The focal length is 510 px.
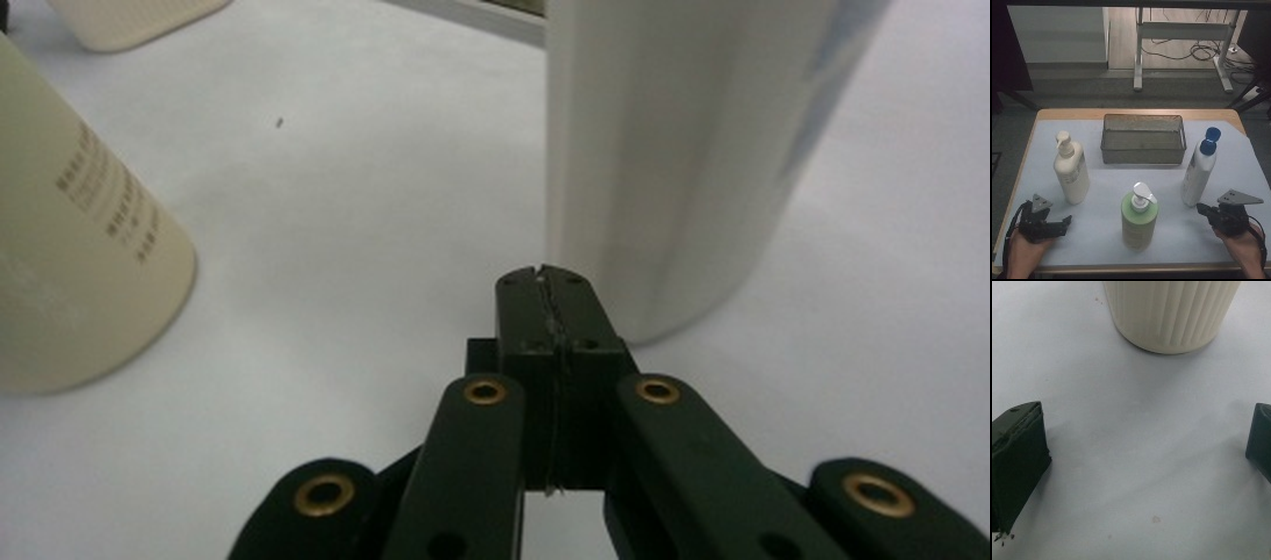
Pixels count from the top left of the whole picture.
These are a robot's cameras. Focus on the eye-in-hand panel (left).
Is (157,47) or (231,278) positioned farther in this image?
(157,47)

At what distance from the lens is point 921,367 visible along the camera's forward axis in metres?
0.15

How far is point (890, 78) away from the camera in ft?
0.71

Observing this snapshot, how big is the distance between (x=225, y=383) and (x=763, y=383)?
6.57 inches

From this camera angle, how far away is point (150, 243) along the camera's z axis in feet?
0.55

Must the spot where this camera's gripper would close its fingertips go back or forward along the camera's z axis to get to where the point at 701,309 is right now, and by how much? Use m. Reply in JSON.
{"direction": "forward", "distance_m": 0.046}

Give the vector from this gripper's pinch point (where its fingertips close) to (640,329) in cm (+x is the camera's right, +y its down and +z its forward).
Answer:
(3.6, 0.9, 4.4)

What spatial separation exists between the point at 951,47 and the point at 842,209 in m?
0.12

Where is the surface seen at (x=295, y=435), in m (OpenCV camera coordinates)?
(-0.060, 0.047, 0.153)

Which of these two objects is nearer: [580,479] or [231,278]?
[580,479]

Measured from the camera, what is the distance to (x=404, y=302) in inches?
6.94

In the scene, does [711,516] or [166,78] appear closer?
[711,516]

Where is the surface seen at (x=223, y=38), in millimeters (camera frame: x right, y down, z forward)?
(-158, -141, 294)

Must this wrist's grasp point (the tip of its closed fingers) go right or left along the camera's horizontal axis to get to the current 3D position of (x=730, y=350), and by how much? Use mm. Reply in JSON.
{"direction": "right", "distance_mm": 63}

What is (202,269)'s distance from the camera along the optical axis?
0.19m

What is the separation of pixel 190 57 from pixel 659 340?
0.973ft

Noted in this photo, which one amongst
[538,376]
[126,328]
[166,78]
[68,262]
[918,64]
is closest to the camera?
[538,376]

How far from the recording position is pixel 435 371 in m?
0.16

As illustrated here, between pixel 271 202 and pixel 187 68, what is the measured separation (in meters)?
0.13

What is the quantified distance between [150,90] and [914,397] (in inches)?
14.03

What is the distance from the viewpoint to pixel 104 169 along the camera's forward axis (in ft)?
0.50

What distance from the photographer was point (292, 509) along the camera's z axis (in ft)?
0.18

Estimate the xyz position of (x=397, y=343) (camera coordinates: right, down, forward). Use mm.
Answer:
(-31, 21, 167)

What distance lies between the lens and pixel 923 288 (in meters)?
0.16

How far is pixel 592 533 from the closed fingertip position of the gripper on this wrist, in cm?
6.4

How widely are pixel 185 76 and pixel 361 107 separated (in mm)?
114

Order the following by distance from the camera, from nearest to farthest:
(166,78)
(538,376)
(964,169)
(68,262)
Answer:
(538,376) → (68,262) → (964,169) → (166,78)
